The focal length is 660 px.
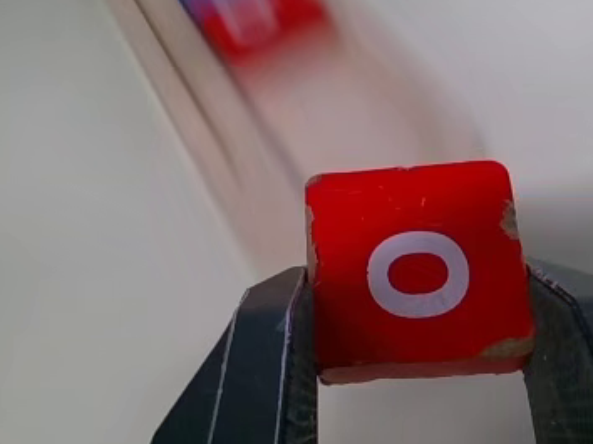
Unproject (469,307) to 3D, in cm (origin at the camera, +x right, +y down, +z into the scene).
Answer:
(2.4, 1.2, 8.9)

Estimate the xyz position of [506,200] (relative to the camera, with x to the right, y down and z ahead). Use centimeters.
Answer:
(3.1, -0.3, 9.5)

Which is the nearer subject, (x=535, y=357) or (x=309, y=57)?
(x=535, y=357)

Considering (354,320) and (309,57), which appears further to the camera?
(309,57)

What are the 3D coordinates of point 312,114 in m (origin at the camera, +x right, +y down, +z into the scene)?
(0.004, -0.026, 0.165)

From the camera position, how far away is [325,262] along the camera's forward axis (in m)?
0.10

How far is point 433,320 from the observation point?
0.09m

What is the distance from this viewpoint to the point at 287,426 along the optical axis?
63 mm

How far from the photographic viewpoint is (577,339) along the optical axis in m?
0.07

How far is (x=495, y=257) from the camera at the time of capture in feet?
0.30

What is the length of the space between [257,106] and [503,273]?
0.311 feet

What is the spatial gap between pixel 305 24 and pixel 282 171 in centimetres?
4.8

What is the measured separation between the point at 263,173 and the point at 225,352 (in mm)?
89

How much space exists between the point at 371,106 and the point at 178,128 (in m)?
0.05

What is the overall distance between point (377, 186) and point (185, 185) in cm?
6.9

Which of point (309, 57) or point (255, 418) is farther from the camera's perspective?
point (309, 57)

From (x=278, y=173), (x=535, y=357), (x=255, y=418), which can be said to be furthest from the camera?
(x=278, y=173)

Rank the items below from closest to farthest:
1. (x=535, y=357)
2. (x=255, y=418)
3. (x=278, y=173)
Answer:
(x=255, y=418)
(x=535, y=357)
(x=278, y=173)

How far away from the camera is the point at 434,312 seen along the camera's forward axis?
90 mm

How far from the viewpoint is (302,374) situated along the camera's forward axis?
75 millimetres

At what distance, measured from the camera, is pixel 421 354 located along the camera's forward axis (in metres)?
0.09

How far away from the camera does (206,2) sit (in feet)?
0.62
